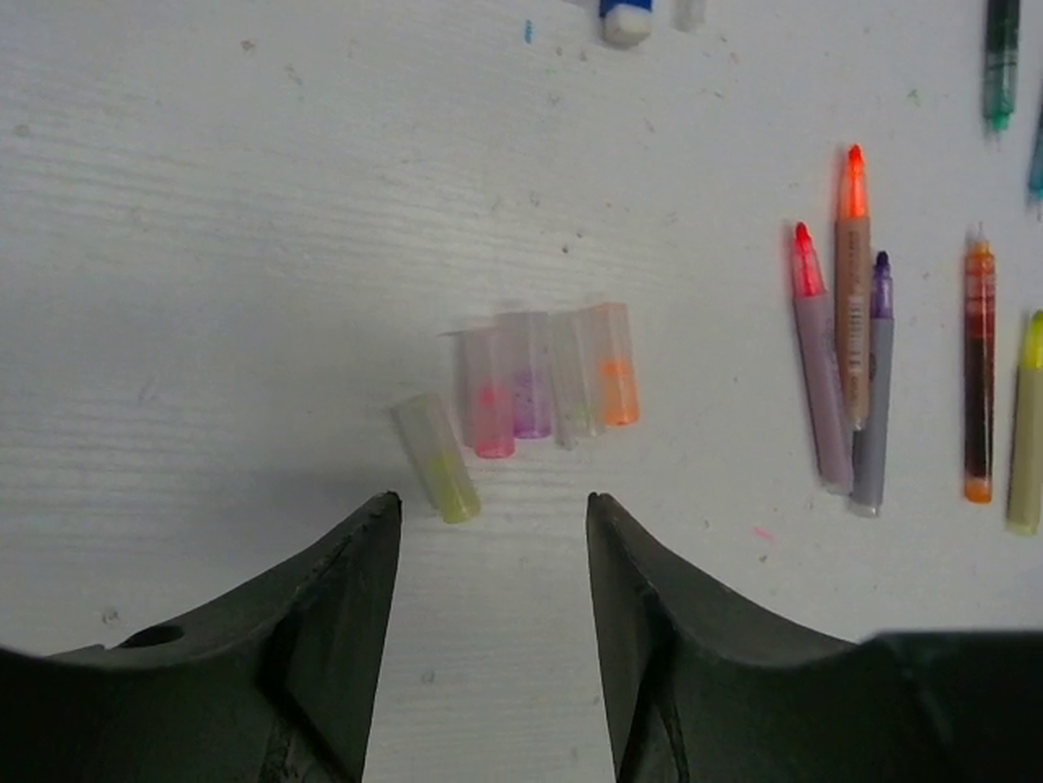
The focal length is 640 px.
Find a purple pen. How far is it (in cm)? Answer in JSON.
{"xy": [812, 305], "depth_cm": 22.8}
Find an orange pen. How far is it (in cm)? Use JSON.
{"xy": [853, 221], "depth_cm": 23.0}
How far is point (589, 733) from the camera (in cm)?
23.0
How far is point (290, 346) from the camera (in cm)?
17.4
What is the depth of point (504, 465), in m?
0.202
